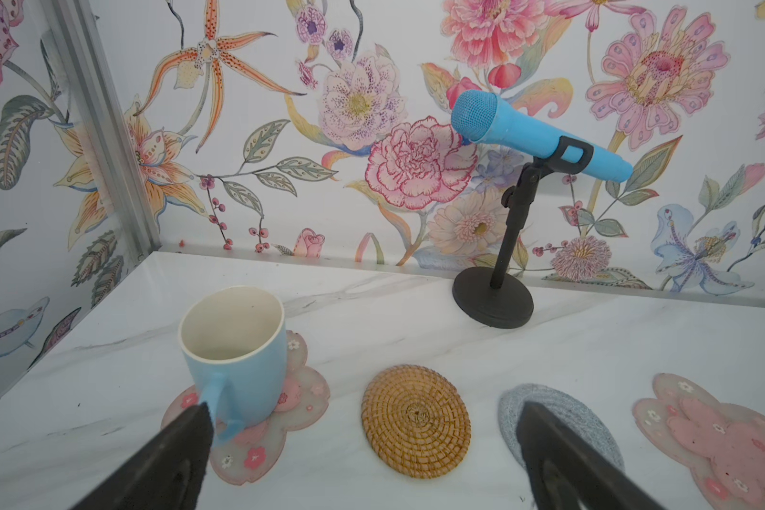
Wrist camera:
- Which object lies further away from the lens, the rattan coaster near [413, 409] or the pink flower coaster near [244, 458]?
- the rattan coaster
